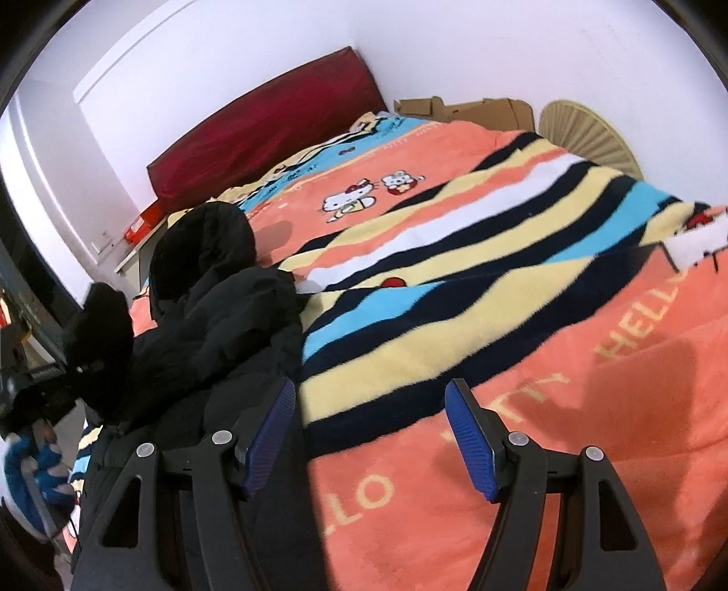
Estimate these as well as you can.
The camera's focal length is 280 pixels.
What is the distance between the dark red padded headboard seen at (269,127) and the bed seen at (569,409), measured point to point? Answer: approx. 167.6 cm
Tell me the distance between the camera and the bed seen at (569,409). Answer: approx. 13.1 cm
Say the depth of the dark red padded headboard seen at (269,127). Answer: approx. 122.8 cm
Estimate the true distance between pixel (192,341) and pixel (487,264). Answer: approx. 37.0 cm
Between pixel (192,341) and pixel (351,413), which is nearer the lens? Answer: pixel (351,413)
Looking at this photo, is pixel (487,264) farther from the camera than pixel (449,208)? Answer: no
what is distance of pixel (350,301) to the camera Answer: approx. 31.9 cm
pixel (588,411) or pixel (227,323) nearer to camera Answer: pixel (588,411)
